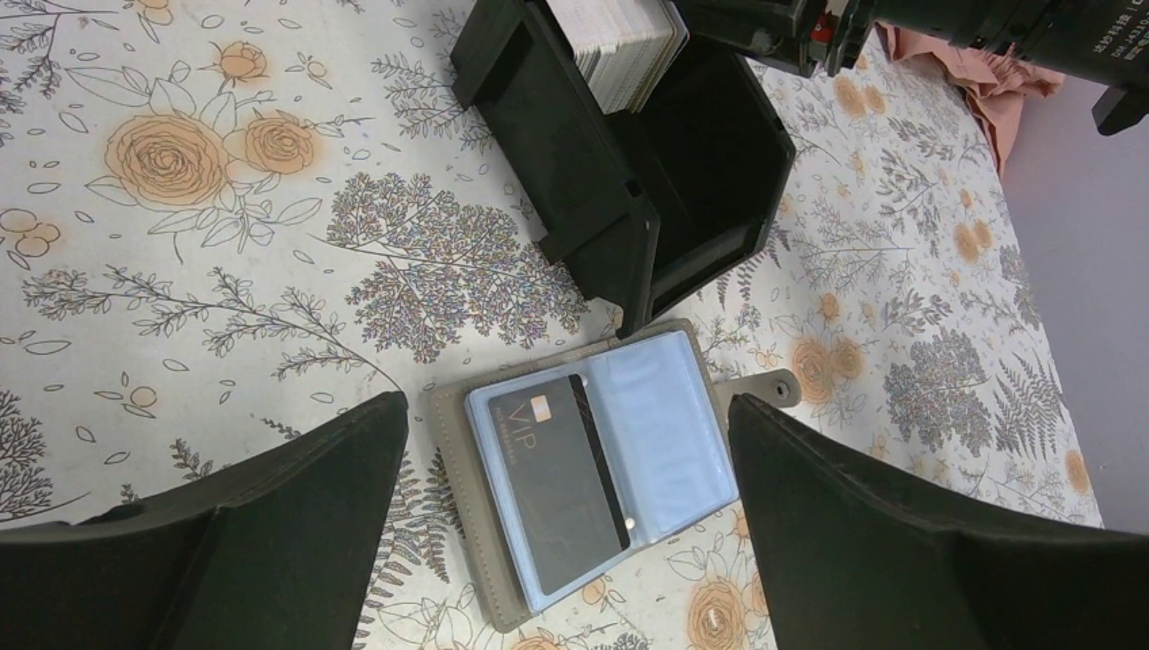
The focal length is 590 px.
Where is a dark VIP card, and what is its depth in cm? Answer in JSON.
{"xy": [544, 420], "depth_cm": 26.0}
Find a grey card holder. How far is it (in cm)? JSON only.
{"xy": [775, 386], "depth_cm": 31.5}
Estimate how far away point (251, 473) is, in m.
0.09
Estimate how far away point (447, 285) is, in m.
0.27
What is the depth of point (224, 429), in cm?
21.2
